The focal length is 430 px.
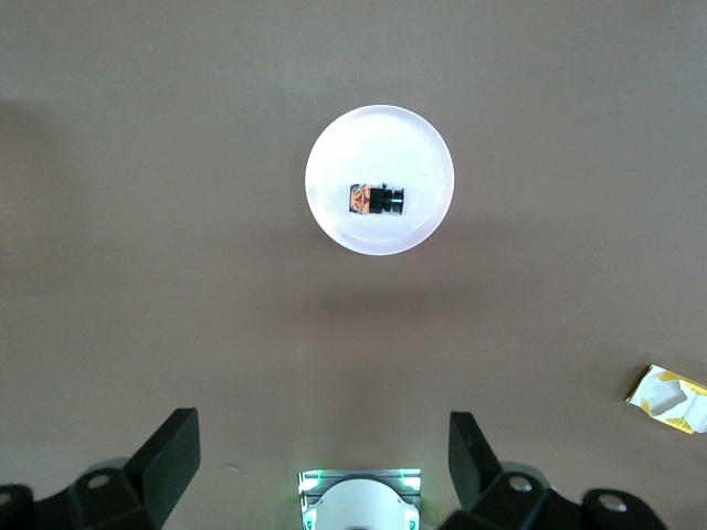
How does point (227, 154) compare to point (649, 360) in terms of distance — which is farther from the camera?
point (649, 360)

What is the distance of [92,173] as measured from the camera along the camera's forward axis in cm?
55.2

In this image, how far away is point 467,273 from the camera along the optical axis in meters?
0.577

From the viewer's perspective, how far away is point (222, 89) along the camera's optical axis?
520mm

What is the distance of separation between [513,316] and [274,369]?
349 mm

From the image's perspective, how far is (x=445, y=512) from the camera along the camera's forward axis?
695mm

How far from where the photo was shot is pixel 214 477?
0.685 meters

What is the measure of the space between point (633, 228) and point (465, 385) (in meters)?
0.311

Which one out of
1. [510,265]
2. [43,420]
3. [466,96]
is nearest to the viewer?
[466,96]

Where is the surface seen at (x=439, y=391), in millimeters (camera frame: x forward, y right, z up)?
(629, 122, -184)

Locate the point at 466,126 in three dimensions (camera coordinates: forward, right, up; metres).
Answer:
(0.525, 0.136, 0.173)

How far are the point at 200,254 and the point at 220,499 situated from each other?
0.418m

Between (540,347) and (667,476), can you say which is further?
(667,476)

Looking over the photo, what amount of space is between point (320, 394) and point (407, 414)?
0.133 meters

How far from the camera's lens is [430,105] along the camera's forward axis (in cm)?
51.9

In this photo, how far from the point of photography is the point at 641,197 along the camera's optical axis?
21.38 inches

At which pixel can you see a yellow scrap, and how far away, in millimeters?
[667,396], 609 millimeters

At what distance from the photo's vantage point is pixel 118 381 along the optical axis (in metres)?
0.638
